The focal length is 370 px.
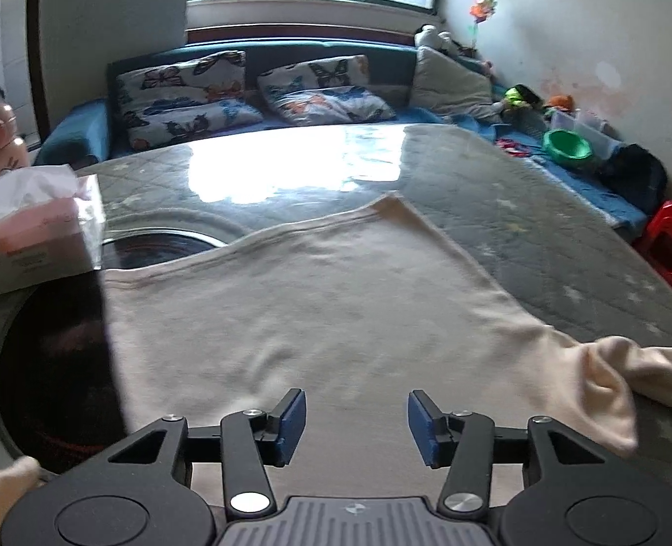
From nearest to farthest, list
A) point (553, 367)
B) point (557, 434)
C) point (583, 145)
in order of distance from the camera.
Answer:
1. point (557, 434)
2. point (553, 367)
3. point (583, 145)

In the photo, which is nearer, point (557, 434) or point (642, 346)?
point (557, 434)

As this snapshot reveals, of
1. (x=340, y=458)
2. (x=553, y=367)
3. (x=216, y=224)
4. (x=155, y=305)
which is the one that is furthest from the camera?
(x=216, y=224)

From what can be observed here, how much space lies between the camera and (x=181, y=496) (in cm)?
5.9

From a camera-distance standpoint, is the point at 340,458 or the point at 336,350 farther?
the point at 336,350

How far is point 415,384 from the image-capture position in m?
0.208

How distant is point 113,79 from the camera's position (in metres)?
1.289

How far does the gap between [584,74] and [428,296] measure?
2.368 m

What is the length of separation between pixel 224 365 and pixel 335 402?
7.0 cm

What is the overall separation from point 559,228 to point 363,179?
0.252 meters

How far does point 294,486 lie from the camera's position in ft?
0.508

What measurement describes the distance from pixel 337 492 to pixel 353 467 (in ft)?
0.053

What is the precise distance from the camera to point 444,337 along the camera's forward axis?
0.778 ft

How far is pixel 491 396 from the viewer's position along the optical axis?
8.04 inches

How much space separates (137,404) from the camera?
0.179m

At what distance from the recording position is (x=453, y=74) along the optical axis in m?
1.960

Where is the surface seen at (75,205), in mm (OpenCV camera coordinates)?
(-215, -61, 244)

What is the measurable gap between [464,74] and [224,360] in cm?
236.9

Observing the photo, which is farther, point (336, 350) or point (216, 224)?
point (216, 224)

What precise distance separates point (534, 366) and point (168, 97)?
167.2cm

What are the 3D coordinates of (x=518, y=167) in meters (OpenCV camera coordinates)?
(0.295, -0.179, 0.536)

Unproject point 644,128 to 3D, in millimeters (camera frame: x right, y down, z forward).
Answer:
(1700, -882, 1402)

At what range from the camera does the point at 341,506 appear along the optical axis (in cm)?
5.7
